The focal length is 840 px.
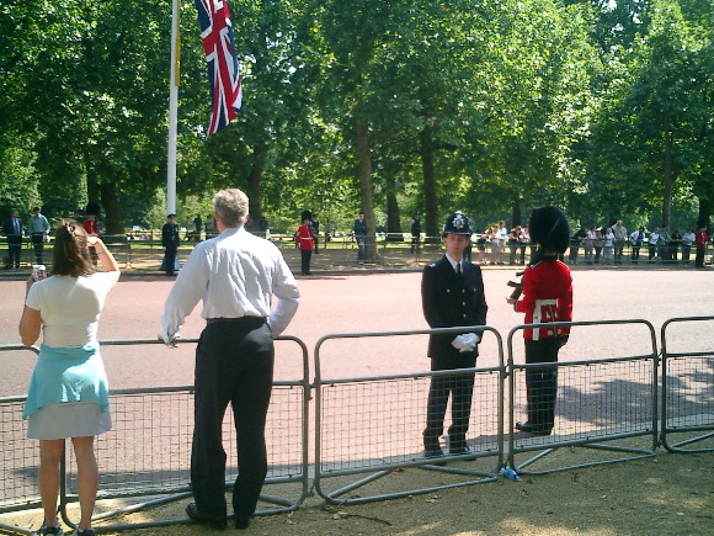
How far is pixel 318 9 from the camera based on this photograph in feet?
107

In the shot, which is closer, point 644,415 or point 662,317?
point 644,415

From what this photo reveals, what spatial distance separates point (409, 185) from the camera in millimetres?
64758

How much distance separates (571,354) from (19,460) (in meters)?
7.89

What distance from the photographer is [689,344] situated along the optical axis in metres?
12.9

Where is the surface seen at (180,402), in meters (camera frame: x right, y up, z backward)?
(-1.28, -0.97, -6.08)

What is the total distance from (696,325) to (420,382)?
32.1 ft

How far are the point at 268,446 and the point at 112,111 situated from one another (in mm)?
25852

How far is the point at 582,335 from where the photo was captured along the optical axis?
44.3ft

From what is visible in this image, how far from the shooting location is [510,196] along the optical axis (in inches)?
2005

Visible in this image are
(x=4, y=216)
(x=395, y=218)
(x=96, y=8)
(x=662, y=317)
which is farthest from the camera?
(x=4, y=216)

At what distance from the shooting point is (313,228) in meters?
32.3

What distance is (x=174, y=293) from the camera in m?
5.00

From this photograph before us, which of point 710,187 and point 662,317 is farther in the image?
point 710,187

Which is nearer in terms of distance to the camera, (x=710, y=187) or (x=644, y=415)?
(x=644, y=415)

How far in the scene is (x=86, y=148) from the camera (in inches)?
1198

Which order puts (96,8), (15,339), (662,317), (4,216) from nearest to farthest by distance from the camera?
(15,339), (662,317), (96,8), (4,216)

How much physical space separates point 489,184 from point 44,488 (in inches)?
1752

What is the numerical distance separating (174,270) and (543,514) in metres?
22.0

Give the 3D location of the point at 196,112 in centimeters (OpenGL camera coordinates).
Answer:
(-675, 652, -3509)

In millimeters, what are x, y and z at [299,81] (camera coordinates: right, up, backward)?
(-2668, 8663, -38978)

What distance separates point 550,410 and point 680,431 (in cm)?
117

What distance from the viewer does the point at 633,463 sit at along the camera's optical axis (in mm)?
6771
